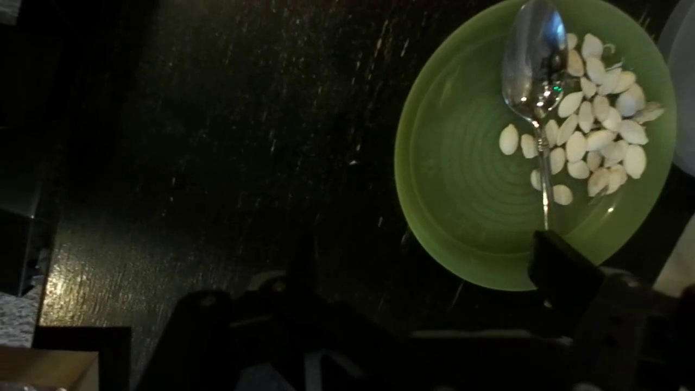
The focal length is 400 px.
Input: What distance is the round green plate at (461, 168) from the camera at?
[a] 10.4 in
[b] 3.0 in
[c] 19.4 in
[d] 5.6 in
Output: a
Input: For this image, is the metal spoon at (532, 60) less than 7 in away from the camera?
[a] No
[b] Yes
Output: a
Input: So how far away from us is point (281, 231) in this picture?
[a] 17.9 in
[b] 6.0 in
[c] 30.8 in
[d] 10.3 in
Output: d
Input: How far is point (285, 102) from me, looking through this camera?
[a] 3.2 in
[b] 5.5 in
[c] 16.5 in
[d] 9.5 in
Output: d
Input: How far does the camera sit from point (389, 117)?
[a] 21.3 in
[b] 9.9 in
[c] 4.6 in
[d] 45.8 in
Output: b
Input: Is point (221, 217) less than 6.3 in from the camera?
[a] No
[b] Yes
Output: a
